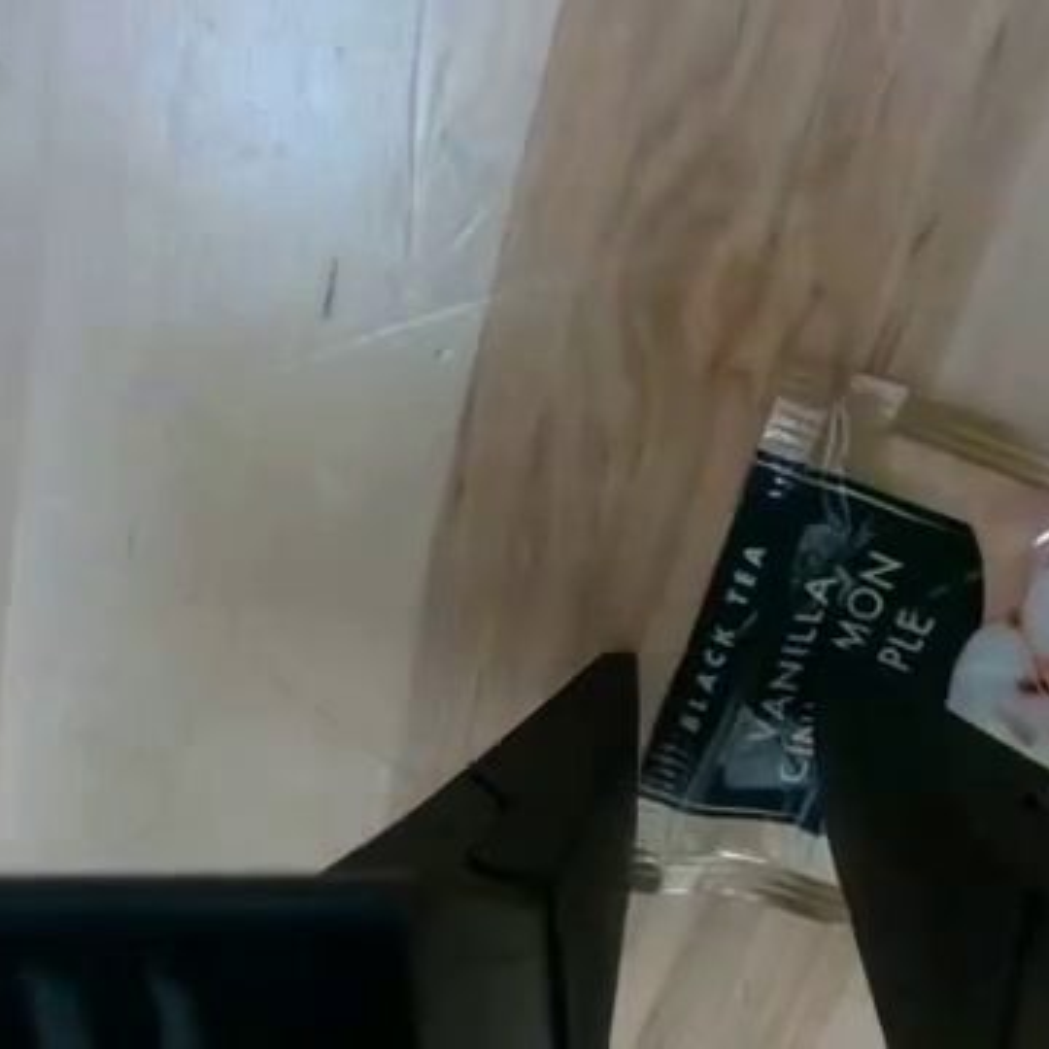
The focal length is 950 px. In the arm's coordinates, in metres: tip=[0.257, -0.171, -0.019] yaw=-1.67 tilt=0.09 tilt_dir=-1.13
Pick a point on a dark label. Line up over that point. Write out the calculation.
Dark label: pixel (852, 569)
Going straight down, the gripper lands at: (735, 698)
Error right in the picture ≈ 0.009 m
Error up in the picture ≈ 0.019 m
Picture right, in the arm's axes = (cos(yaw), sin(yaw)) = (cos(-1.67), sin(-1.67)) = (-0.099, -0.995)
Picture up, in the arm's axes = (-sin(yaw), cos(yaw)) = (0.995, -0.099)
Move = error right * picture right + error up * picture up = 0.009 * (-0.099, -0.995) + 0.019 * (0.995, -0.099) = (0.018, -0.011) m
Target = tip + move = (0.257, -0.171) + (0.018, -0.011) = (0.275, -0.182) m
Length of the move = sqrt(0.018^2 + (-0.011)^2) = 0.021 m
Lined up already (within 0.02 m)? 0.021 >= 0.02, so no
